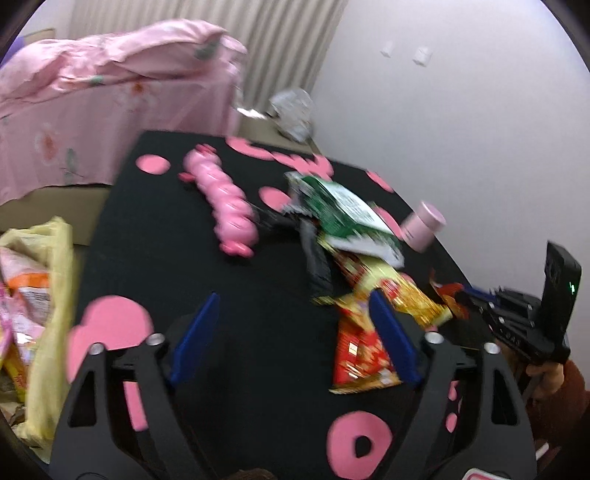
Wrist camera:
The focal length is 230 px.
Q1. Compute the depth of the black table near x=236, y=295 in camera coordinates.
A1. 16.4 centimetres

Q2. farther from camera: the gold wrapper near x=409, y=295 than point x=427, y=285? Return a boolean.
A2. false

Q3. Locate a pink caterpillar toy and estimate the distance from the camera (cm).
A3. x=225, y=207, 19.8 centimetres

Q4. Find the depth of point x=276, y=287.
A4. 18.4 centimetres

